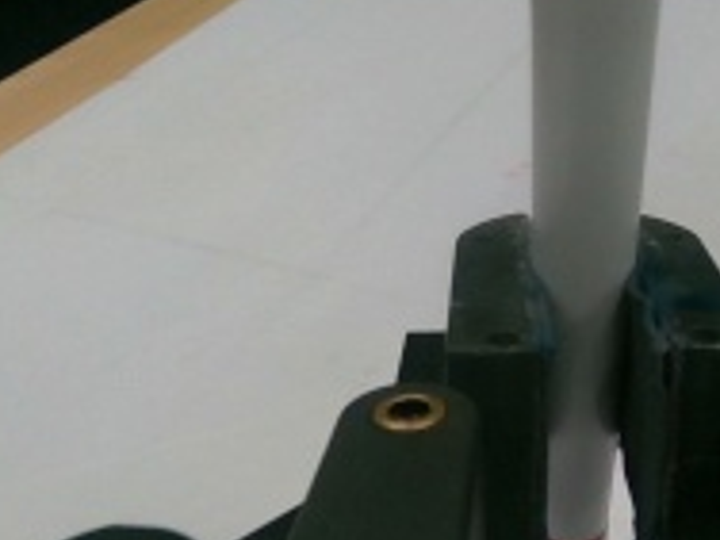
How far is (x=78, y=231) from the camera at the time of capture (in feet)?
0.92

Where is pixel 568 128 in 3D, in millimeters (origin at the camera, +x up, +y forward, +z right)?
(14, 78, 20)

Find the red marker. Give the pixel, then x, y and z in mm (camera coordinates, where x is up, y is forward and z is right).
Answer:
[591, 266], at (1, 87, 25)

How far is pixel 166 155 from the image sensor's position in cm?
31.0

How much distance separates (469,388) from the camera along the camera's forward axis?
0.08 m

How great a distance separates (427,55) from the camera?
1.092ft

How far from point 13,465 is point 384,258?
4.08 inches

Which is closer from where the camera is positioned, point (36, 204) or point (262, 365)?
point (262, 365)

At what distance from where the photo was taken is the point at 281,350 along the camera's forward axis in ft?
0.71

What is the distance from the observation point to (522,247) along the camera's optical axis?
97 millimetres

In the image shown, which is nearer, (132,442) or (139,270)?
(132,442)

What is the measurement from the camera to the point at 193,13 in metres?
0.45

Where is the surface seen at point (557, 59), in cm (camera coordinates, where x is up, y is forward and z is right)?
(1.9, 7.6, 1.8)

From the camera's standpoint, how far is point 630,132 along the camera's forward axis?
0.259 ft

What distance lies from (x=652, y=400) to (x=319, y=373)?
134mm

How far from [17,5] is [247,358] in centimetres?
181.6

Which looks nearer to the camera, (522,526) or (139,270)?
(522,526)

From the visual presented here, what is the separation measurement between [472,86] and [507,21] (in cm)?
5.4
